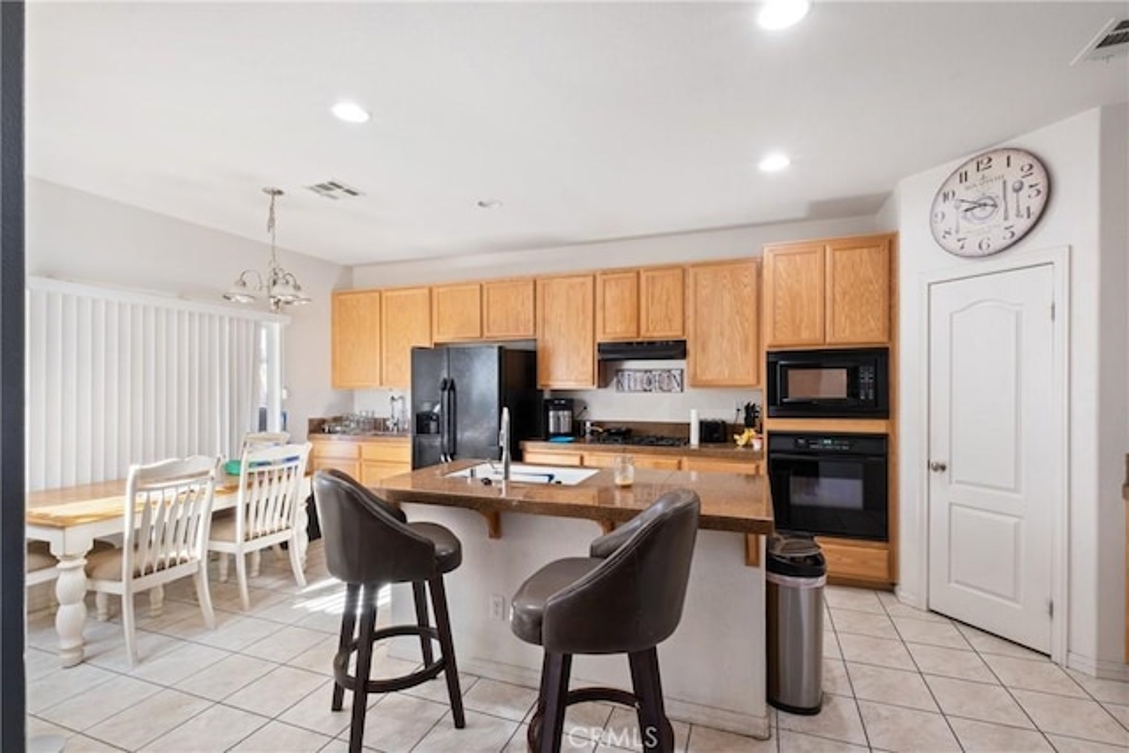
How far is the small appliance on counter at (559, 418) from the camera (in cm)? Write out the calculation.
Edges: (559, 397), (559, 439)
True span ≈ 37.0 cm
Span in the image = 439 - 397 = 42 px
Focal length ≈ 550 px
Distance from the camera = focal length * true span / span in the image = 550 * 37.0 / 42 = 484.5 cm
